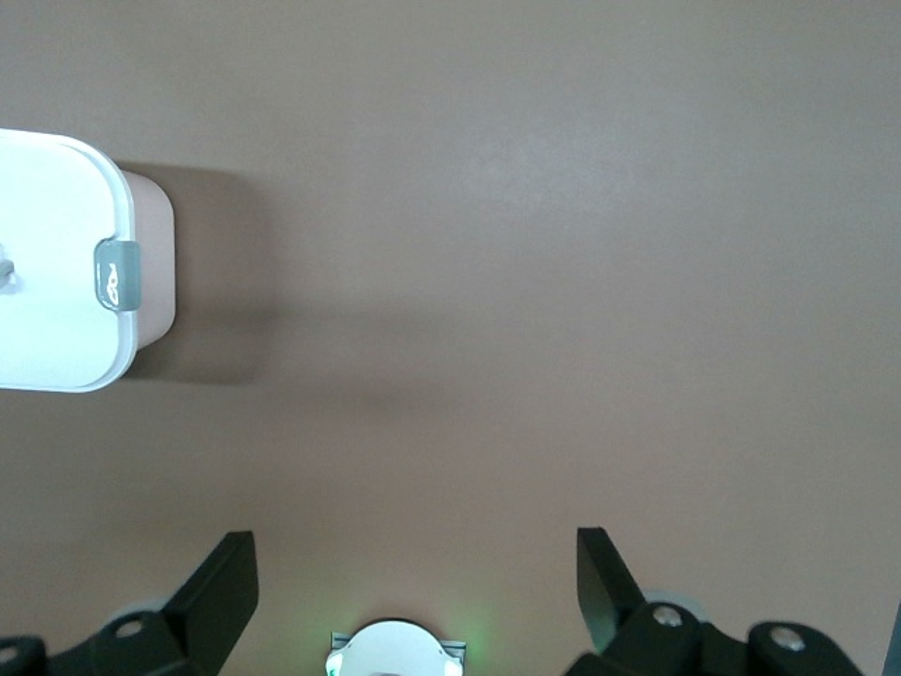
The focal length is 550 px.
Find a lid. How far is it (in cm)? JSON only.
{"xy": [71, 257], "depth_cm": 49.2}
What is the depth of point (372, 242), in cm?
64.0
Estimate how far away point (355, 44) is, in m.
0.596
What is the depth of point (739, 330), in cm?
65.5
